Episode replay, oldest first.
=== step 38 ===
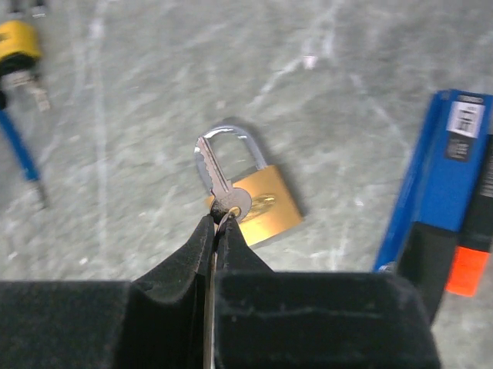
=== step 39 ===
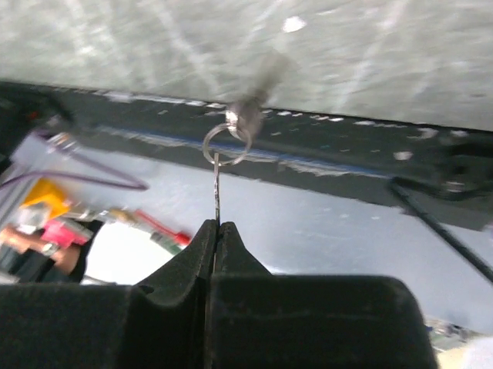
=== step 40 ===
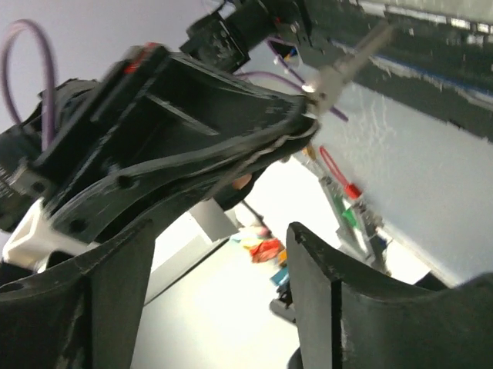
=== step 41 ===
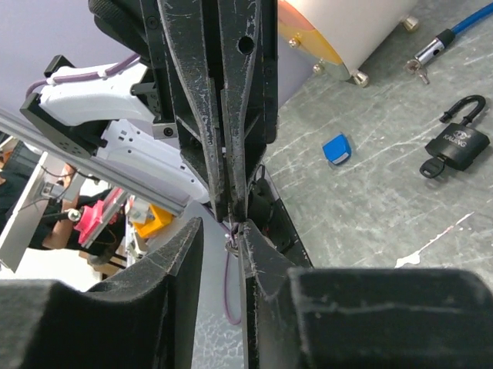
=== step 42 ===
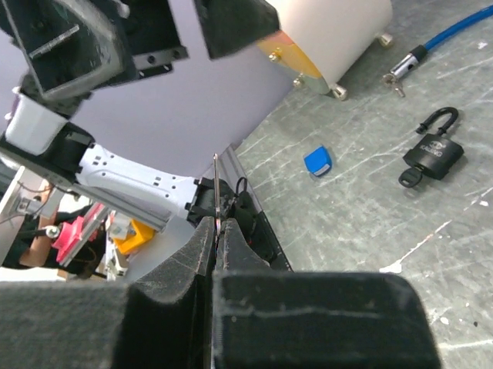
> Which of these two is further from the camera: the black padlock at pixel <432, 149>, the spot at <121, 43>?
black padlock at pixel <432, 149>
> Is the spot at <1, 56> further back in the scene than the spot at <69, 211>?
No
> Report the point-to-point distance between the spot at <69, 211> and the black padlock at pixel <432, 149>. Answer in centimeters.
152.9
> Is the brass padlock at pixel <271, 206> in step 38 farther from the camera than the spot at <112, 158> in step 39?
No
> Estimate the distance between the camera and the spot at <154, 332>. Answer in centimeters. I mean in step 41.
5.5
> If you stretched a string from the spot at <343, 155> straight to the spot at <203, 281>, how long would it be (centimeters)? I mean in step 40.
300.6
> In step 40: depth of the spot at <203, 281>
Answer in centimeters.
341.7
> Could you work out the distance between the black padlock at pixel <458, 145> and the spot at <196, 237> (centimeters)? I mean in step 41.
42.9
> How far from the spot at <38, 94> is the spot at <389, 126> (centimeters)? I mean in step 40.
66.7
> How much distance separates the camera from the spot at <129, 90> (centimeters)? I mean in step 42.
74.2
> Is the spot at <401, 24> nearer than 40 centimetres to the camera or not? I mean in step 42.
No
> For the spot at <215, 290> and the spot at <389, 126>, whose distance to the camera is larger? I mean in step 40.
spot at <215, 290>
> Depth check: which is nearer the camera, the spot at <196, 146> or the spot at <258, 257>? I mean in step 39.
spot at <196, 146>
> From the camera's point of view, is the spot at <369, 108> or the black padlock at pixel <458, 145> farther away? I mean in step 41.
spot at <369, 108>
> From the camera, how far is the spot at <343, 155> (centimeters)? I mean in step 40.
67.5
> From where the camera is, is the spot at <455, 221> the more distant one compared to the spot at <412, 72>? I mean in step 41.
No
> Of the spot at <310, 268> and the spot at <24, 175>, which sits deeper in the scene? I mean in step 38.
spot at <24, 175>
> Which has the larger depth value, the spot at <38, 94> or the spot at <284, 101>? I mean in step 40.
spot at <38, 94>
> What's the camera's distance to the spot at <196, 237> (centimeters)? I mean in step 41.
11.6
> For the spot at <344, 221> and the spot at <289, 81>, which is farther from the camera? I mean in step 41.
spot at <289, 81>
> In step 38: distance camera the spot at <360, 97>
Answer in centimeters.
24.5
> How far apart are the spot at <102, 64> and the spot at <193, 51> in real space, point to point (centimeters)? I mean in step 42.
61.3
